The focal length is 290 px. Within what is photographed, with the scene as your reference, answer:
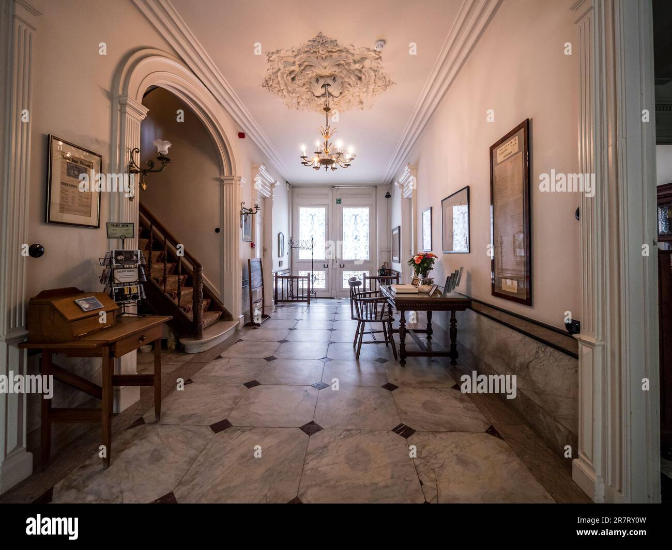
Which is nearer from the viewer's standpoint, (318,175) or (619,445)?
(619,445)

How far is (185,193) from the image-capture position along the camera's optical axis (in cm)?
494

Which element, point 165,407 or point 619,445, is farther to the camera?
point 165,407

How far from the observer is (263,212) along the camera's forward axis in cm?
695

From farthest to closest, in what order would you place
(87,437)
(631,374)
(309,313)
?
(309,313) > (87,437) > (631,374)

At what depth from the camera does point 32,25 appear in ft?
5.49

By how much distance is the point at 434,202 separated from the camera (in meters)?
4.58

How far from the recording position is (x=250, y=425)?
7.19 feet

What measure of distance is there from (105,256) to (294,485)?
2.05 metres

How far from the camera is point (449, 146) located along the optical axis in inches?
149

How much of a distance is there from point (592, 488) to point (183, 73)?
5.00 metres

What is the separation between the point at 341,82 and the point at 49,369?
163 inches

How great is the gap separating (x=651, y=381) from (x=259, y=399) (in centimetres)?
258

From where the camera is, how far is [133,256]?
2.25 metres

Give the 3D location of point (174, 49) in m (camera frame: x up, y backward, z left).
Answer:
(2.51, -3.19, 1.79)

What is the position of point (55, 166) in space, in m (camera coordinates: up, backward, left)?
(0.71, -1.87, 1.83)

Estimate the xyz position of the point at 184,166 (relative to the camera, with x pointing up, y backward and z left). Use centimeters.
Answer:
(186, -491, 258)

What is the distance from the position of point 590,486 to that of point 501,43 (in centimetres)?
329

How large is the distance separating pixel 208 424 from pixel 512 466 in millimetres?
2104

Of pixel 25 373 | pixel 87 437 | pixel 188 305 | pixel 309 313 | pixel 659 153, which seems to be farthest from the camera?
pixel 309 313

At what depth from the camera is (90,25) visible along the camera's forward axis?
215 centimetres

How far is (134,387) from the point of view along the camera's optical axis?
2539mm
